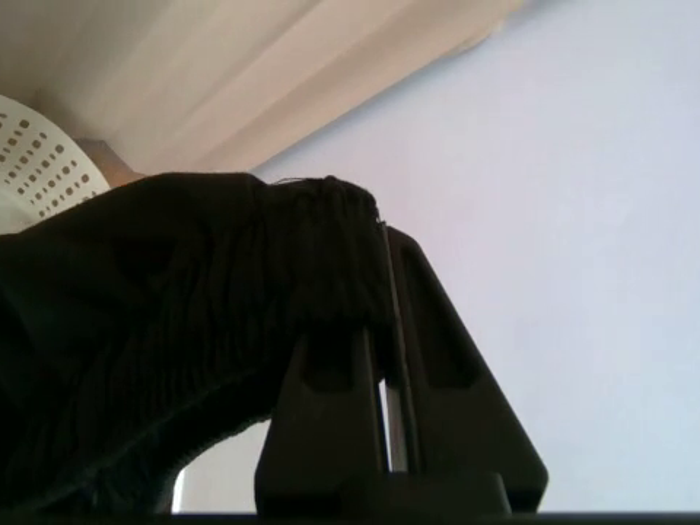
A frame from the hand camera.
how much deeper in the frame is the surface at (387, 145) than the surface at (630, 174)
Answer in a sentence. The surface at (387, 145) is farther by 31.0 cm.
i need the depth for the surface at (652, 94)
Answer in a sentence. The camera is 66.2 cm from the surface at (652, 94).
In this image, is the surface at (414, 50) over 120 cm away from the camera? No.
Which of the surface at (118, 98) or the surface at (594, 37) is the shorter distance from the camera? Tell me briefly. The surface at (594, 37), by the look of it.
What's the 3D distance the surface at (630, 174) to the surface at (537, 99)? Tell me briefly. ~20.0 cm
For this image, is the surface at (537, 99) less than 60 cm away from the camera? No.
